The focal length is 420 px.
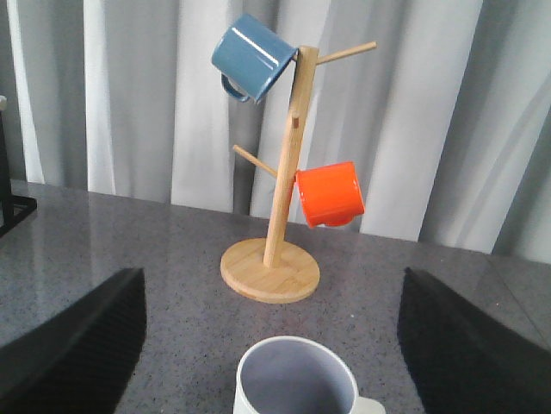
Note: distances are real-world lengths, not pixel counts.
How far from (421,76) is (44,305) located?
538 mm

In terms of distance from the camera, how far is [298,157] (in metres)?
0.494

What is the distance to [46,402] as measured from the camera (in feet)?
0.220

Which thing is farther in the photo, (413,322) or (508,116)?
(508,116)

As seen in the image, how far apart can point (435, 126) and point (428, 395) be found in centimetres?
55.6

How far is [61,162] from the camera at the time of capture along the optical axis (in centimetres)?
70.6

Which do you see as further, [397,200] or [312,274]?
[397,200]

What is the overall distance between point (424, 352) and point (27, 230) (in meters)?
0.598

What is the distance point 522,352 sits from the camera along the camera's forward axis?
0.075 meters

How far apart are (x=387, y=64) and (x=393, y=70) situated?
1.4cm

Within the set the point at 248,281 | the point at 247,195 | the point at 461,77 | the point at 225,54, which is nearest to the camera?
the point at 225,54

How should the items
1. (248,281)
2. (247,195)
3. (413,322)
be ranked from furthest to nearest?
(247,195)
(248,281)
(413,322)

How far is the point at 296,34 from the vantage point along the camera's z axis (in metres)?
0.583

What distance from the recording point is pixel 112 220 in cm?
62.6

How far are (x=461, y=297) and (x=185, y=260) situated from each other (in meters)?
0.494

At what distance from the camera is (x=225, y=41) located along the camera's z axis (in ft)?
1.439

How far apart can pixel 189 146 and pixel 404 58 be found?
1.109ft

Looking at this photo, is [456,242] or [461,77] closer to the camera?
[461,77]

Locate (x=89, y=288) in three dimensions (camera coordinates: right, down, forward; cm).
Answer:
(-21.0, 10.5, 49.0)

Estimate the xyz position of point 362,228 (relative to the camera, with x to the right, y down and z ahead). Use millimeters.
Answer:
(147, 53, 698)

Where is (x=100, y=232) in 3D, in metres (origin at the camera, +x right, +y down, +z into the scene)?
(-0.240, 0.049, 0.595)

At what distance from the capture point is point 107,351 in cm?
9.1

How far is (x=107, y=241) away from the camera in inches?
22.76
